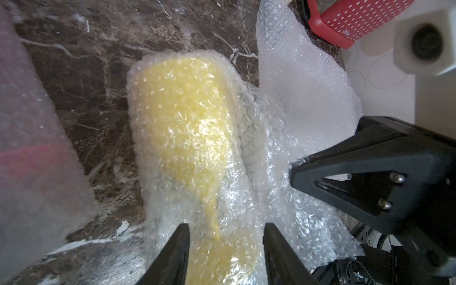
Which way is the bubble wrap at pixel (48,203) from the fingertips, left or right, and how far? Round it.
left 0.09 metres
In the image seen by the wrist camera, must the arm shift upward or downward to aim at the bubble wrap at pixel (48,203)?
up
